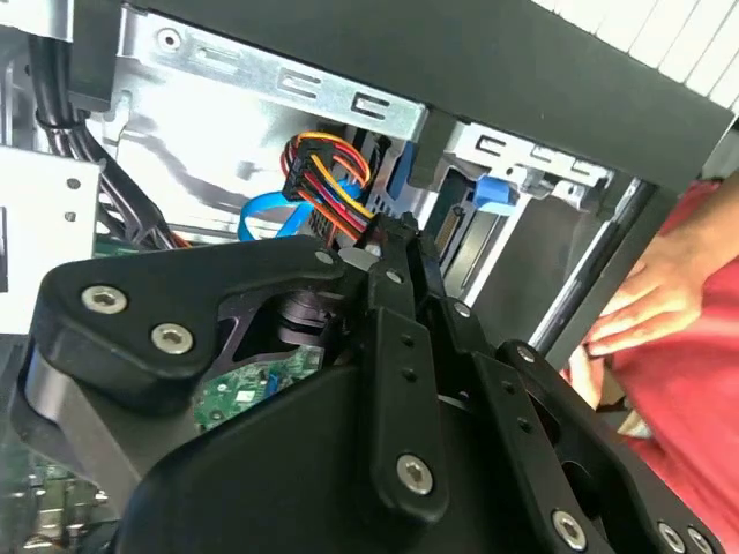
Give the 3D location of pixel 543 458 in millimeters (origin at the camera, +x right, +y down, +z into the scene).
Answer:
(30, 31, 76)

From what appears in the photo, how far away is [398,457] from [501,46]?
12.4 centimetres

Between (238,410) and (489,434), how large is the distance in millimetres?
362

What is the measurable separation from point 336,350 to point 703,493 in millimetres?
717

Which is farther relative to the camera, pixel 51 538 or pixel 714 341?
pixel 714 341

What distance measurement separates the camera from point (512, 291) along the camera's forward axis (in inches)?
10.74

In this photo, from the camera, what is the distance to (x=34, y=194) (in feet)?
0.405

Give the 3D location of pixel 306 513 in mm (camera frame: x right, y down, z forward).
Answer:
(-8, 31, 58)

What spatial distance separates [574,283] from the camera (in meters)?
0.217

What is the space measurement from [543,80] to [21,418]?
16.0cm

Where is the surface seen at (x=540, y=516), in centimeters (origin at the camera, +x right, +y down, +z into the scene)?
(2.4, 3.4, 6.4)

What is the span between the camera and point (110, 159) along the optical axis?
16.0 cm

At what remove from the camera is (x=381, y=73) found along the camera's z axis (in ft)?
0.423

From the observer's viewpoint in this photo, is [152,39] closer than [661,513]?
No

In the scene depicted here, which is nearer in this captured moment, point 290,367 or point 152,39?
point 152,39

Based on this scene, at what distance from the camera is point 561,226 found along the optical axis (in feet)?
0.796

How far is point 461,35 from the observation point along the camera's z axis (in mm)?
131

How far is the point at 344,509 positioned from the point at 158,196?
283 millimetres

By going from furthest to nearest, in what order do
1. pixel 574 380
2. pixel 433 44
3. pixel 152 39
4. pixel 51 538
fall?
1. pixel 574 380
2. pixel 51 538
3. pixel 433 44
4. pixel 152 39

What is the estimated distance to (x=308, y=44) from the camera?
119 millimetres

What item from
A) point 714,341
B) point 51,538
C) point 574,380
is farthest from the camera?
point 714,341

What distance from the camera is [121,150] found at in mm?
275

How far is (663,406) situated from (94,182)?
76.4cm
